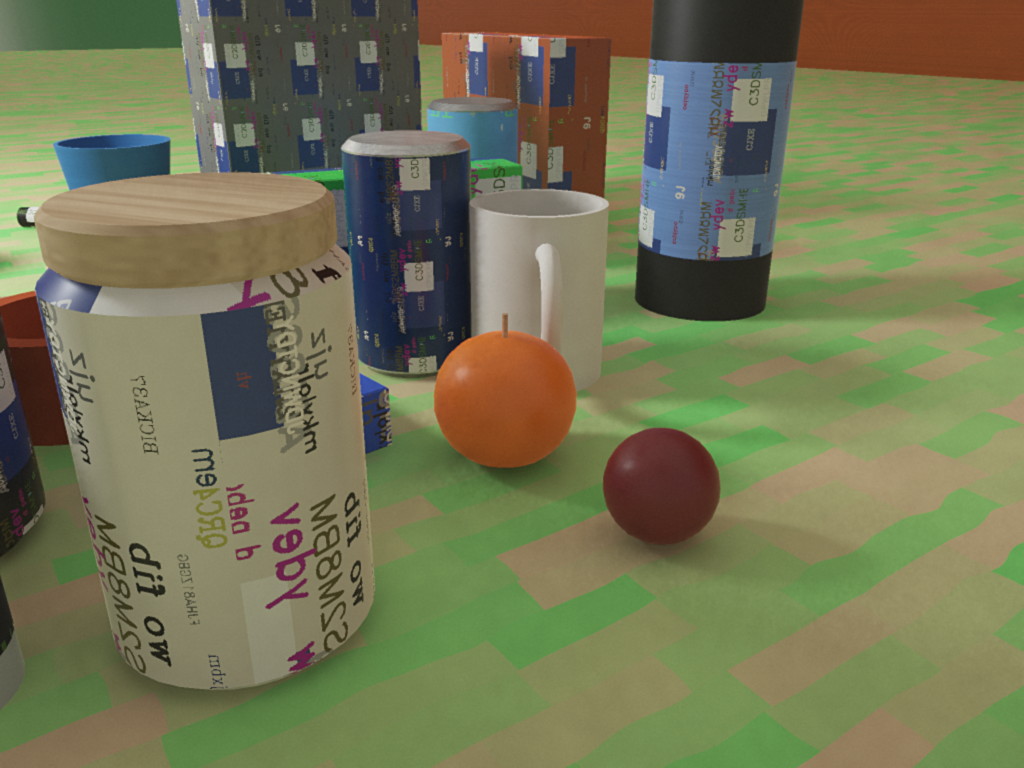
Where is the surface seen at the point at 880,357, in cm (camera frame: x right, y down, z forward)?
(21.2, -1.5, 49.4)

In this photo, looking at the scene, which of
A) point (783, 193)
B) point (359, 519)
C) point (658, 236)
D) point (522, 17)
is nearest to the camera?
point (359, 519)

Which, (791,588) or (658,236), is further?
(658,236)

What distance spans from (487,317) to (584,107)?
1.165 ft

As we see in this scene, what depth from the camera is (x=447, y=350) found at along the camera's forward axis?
0.460m

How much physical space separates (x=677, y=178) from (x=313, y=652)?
376 millimetres

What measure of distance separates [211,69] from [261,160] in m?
0.070

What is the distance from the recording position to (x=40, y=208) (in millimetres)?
212

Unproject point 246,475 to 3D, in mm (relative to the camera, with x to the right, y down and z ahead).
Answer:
(-68, 23, 220)

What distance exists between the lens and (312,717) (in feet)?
0.789

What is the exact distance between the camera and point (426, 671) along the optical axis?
0.258m

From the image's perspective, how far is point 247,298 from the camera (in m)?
0.206

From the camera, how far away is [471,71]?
32.00 inches

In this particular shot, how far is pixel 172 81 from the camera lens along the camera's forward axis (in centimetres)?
240.9

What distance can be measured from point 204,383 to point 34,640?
0.417ft

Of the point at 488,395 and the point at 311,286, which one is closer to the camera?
the point at 311,286

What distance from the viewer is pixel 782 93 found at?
506mm

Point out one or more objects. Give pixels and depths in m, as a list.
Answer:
- jar (212,418): 0.211 m
- mug (517,276): 0.419 m
